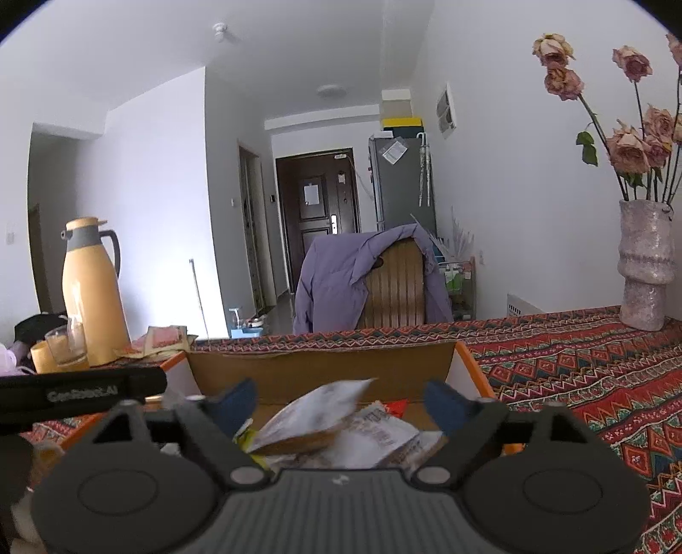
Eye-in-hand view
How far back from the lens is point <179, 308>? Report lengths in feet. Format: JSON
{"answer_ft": 9}
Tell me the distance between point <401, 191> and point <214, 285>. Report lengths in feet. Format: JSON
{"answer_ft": 6}
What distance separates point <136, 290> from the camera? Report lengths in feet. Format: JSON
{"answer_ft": 9}
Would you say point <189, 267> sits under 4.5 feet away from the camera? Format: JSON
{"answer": false}
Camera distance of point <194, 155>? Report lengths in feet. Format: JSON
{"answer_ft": 8}
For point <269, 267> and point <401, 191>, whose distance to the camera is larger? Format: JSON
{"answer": "point <269, 267>"}
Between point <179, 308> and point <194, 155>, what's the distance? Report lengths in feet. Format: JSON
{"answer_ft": 5}
